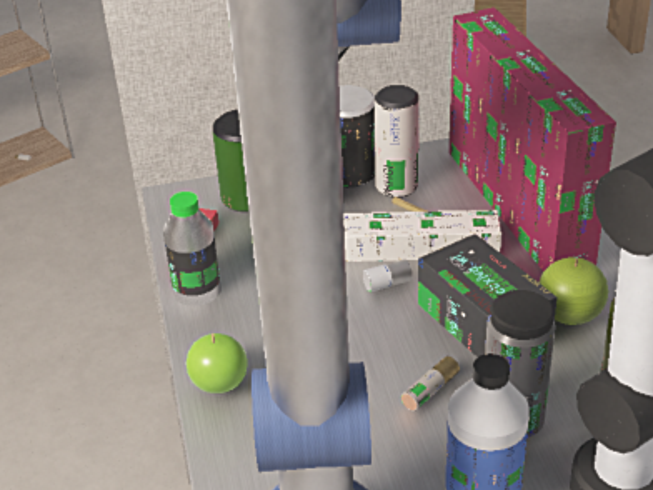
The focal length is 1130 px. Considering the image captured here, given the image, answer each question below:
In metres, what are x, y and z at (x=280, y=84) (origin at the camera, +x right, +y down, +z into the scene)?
(-0.027, -0.094, 0.669)

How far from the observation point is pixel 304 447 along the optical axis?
871 millimetres

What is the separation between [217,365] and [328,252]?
0.392 metres

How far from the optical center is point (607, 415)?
0.943 meters

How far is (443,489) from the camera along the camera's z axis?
1046 mm

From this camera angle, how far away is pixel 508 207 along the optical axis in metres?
1.348

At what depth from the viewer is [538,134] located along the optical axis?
4.025ft

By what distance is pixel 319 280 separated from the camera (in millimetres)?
774

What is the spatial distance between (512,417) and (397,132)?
19.87 inches

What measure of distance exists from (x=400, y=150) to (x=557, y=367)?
1.148ft

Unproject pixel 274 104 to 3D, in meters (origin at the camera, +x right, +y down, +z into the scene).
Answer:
(-0.031, -0.084, 0.678)

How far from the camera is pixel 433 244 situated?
130.6cm

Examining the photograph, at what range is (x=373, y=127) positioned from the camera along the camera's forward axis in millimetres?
1412

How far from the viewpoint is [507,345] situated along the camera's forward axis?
1.018m

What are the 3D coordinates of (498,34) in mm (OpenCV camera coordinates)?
(200, -244, 1338)

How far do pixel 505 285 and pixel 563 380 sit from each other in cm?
11.3
